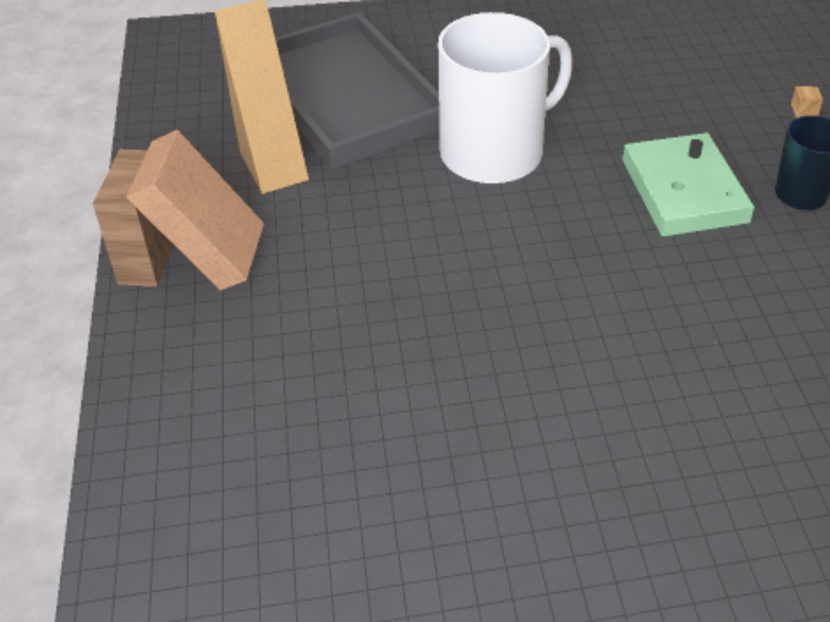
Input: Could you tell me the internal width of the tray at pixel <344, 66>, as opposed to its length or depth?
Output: 4.3 inches.
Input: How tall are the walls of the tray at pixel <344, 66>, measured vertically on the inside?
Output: 0.6 inches.
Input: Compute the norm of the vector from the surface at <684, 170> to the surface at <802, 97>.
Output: 6.3 inches.
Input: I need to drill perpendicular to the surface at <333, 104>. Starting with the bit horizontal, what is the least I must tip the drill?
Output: 90°.
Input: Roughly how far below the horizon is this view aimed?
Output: 48°.
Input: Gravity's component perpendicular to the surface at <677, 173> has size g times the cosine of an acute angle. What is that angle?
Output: 1°.
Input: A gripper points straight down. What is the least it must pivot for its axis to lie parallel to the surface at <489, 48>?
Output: 0°.
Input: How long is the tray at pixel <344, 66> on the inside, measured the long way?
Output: 6.6 inches.
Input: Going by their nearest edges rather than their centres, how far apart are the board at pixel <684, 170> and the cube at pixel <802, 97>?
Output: 4.1 inches.
